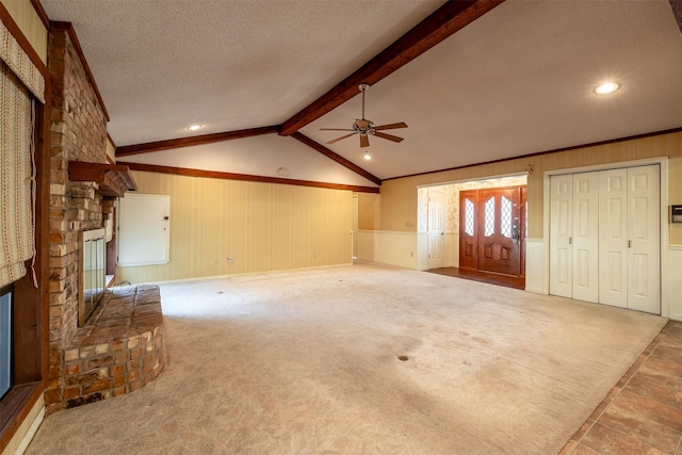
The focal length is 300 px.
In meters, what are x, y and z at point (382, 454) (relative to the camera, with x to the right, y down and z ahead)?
(0.21, 1.18, 1.56)

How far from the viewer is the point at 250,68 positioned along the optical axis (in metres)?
3.15

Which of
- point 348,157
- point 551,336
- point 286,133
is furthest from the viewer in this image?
point 348,157

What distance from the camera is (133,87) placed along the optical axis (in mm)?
2949

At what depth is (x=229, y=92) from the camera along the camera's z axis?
370cm

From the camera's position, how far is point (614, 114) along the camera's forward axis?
3865 mm

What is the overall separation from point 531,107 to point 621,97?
0.91 meters

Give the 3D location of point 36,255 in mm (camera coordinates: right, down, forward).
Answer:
(-1797, 164, 1768)

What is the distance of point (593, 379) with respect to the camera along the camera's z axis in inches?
91.5

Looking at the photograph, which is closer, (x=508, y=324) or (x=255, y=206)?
(x=508, y=324)

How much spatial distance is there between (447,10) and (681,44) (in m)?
2.13

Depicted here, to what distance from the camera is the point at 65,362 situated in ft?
6.26

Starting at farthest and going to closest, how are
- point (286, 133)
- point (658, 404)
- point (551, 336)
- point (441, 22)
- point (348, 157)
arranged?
point (348, 157), point (286, 133), point (551, 336), point (441, 22), point (658, 404)

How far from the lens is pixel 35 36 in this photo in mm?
1742

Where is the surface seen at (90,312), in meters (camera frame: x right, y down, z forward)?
(-2.17, 0.74, 2.59)

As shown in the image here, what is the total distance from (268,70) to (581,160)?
16.0 ft

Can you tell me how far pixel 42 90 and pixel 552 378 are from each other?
4.00 m

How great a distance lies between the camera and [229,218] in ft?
21.0

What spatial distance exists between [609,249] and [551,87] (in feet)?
8.80

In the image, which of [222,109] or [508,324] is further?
[222,109]

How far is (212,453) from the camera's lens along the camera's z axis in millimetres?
1561

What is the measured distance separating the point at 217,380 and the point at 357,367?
1096mm

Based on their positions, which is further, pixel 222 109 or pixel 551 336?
pixel 222 109
